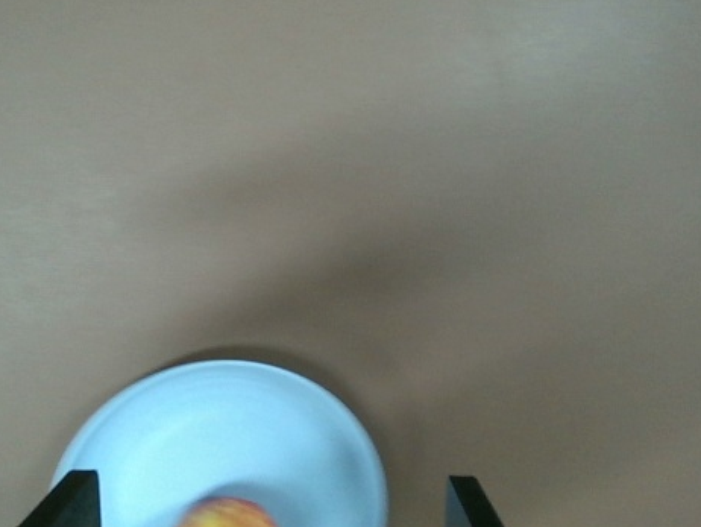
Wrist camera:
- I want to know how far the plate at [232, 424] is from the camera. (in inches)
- I'd estimate 14 inches.
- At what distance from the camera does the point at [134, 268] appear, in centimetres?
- It's roughly 35 centimetres from the lens.
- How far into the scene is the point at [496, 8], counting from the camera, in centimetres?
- About 39 centimetres from the camera.
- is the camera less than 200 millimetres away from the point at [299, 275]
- no
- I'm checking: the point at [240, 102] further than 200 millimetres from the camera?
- yes
